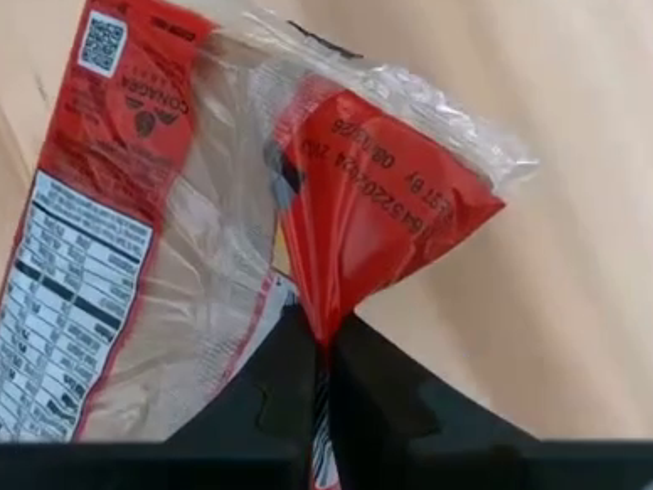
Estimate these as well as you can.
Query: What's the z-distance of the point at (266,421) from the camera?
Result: 0.06 m
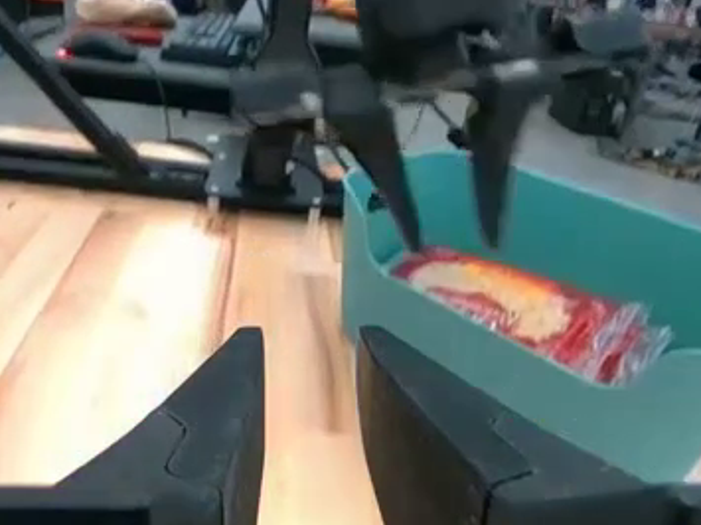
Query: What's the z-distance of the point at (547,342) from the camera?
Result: 0.42 m
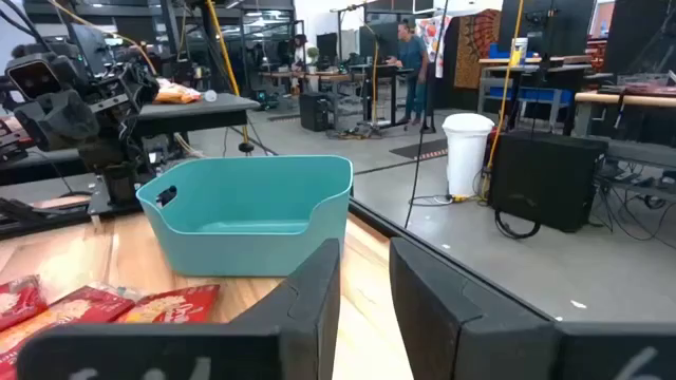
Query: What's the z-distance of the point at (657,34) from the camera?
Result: 2.62 m
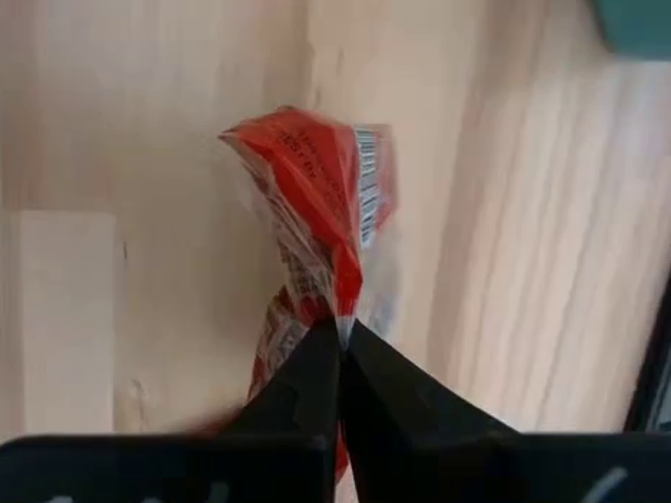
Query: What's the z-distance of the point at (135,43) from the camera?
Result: 0.20 m
